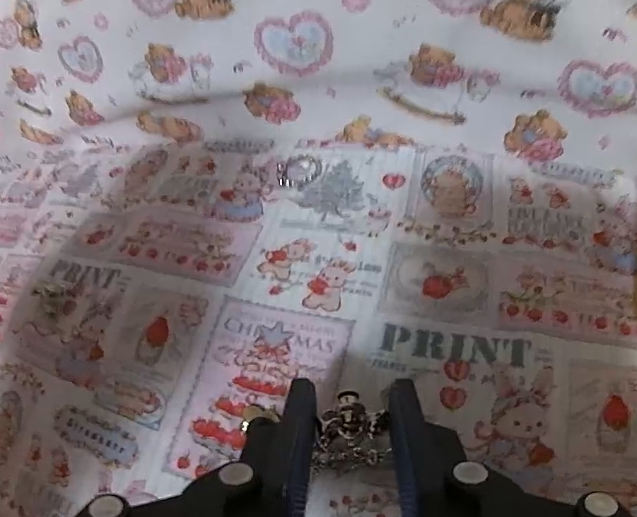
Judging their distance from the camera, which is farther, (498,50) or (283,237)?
(283,237)

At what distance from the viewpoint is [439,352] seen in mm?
143

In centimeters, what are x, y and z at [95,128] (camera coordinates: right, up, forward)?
(-15.2, 8.9, 25.6)

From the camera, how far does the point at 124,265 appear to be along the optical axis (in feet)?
0.63

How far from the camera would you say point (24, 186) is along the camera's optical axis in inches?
10.98

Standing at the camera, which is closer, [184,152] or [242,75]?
[242,75]

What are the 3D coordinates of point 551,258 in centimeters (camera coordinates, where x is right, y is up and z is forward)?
(9.2, 0.1, 15.5)

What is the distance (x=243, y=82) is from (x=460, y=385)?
0.546 ft

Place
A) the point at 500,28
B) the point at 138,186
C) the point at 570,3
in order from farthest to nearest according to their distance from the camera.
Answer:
the point at 138,186
the point at 500,28
the point at 570,3

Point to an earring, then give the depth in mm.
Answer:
(53, 292), 192 mm

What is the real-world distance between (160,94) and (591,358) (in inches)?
9.37

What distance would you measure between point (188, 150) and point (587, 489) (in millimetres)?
250

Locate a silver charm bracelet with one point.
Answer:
[349, 434]

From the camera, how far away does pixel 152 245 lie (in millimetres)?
197

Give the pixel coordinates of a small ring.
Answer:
(301,169)

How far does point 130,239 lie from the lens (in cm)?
20.3

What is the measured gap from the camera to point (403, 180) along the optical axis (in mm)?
194

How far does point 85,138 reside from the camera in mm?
272

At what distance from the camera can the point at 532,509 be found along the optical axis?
2.44 inches

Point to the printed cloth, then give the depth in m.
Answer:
(425, 299), 0.156 m
